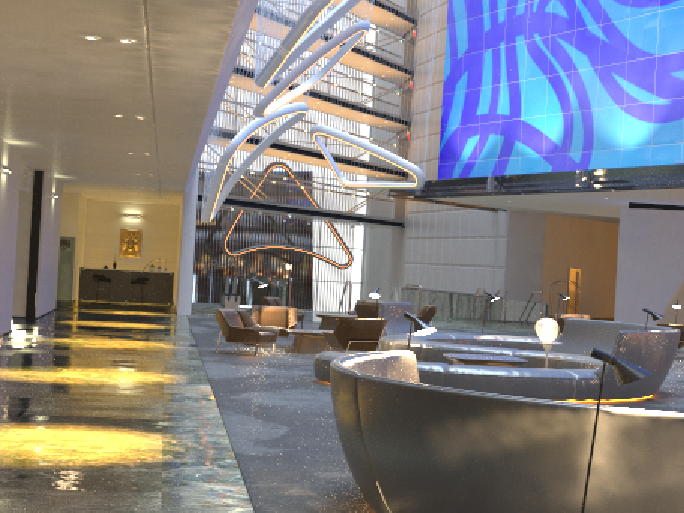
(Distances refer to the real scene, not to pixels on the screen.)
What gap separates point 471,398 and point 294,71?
2954cm

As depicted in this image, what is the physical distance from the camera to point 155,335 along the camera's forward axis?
27.6 metres

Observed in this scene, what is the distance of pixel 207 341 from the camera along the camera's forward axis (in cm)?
2640

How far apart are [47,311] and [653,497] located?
95.8 feet

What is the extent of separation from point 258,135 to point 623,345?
124 ft

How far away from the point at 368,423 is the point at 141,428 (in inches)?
205

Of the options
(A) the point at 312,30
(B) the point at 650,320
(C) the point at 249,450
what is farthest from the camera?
(B) the point at 650,320

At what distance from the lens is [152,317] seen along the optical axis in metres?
35.5

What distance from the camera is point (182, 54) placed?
40.1ft

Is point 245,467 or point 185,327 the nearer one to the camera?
point 245,467

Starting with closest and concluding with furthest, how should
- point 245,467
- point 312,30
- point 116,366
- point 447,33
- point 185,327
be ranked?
point 245,467 → point 116,366 → point 185,327 → point 312,30 → point 447,33

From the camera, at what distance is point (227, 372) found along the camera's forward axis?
762 inches

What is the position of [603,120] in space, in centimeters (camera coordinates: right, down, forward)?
(779, -405, 3912)

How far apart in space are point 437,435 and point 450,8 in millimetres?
42102

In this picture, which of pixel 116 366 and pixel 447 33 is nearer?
pixel 116 366

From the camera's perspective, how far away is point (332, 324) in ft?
109

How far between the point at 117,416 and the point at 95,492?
4422 millimetres

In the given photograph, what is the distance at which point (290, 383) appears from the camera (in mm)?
18172

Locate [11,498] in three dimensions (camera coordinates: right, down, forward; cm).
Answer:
(-214, 158, 892)

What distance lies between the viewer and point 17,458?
10.6m

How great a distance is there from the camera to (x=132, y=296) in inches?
1752

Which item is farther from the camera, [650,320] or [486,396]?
[650,320]

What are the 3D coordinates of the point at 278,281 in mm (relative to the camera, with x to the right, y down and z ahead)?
(-2130, 843, 45567)
